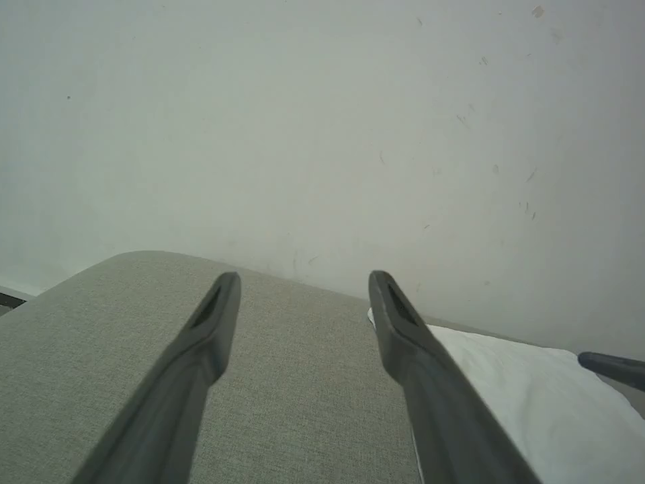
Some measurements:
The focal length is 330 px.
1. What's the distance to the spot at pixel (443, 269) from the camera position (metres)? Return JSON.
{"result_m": 0.665}
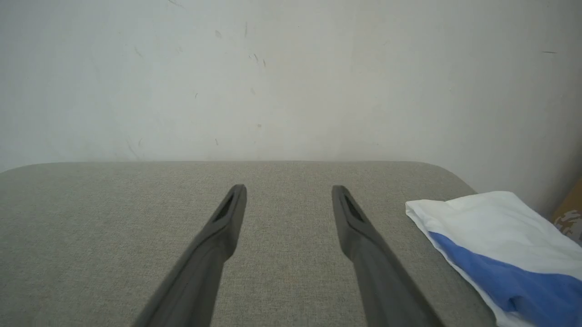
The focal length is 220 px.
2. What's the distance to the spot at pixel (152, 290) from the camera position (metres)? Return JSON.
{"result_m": 0.223}
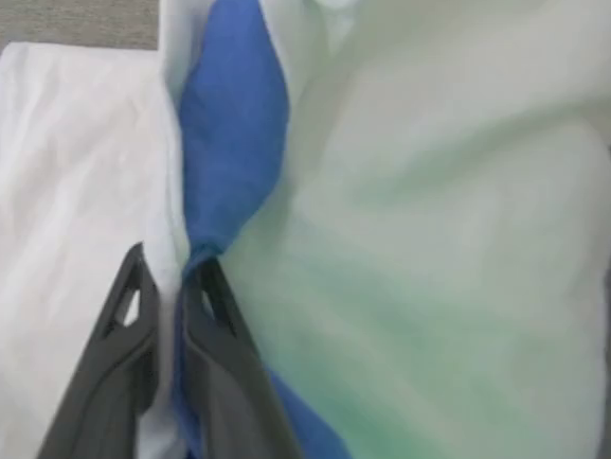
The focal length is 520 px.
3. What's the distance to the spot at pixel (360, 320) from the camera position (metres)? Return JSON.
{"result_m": 0.130}
